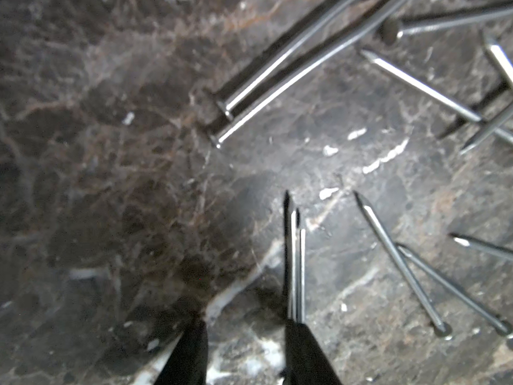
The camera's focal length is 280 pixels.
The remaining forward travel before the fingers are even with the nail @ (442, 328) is 1.2 cm.
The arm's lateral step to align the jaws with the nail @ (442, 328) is 8.0 cm to the right.
